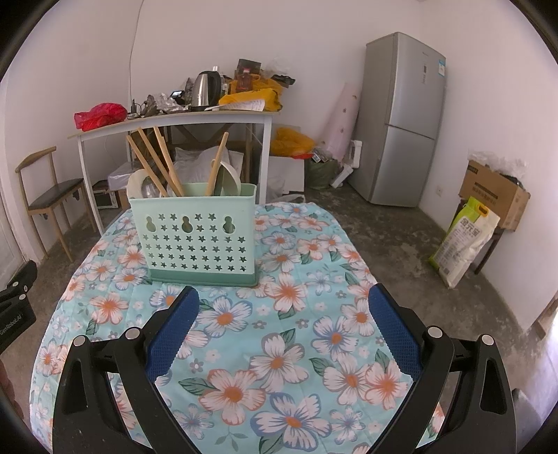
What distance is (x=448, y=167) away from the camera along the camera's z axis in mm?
1478

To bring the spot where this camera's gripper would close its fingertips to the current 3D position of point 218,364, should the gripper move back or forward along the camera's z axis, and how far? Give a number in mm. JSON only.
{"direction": "forward", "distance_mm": 69}

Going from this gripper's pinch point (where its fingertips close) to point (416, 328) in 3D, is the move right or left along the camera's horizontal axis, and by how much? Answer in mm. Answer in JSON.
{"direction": "right", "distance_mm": 50}

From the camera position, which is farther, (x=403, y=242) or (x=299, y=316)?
(x=403, y=242)

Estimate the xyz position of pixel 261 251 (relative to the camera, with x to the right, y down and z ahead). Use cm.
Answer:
(-4.1, 3.9, 37.9)

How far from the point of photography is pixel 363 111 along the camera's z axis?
5.680 ft

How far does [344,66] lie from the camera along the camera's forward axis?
1603mm

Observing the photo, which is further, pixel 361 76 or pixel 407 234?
pixel 361 76

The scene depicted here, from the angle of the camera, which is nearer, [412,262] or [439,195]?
[412,262]

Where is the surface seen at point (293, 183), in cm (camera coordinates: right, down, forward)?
(7.0, -37.2, 170.1)

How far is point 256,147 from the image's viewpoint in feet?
5.416

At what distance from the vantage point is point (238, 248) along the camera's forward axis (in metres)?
0.283

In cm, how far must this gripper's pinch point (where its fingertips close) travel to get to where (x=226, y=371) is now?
14.9

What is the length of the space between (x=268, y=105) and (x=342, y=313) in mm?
780

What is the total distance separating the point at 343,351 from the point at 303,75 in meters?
2.151

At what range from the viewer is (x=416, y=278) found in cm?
105.5

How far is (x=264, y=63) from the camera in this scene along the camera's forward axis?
1.547m

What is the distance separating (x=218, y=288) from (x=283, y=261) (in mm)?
119

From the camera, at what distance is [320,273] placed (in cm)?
35.3

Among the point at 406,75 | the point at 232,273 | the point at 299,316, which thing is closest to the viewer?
the point at 299,316

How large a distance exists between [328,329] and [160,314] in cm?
23.6

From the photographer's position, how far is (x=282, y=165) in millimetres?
1676

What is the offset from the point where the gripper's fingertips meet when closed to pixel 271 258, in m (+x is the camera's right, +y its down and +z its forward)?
(-0.025, 0.012, 0.235)

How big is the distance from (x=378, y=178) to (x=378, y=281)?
0.981 metres

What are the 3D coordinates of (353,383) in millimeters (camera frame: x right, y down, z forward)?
(80, 178, 194)

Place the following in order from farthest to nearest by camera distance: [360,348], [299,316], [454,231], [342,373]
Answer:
[454,231], [299,316], [360,348], [342,373]

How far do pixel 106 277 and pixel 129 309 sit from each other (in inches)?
3.71
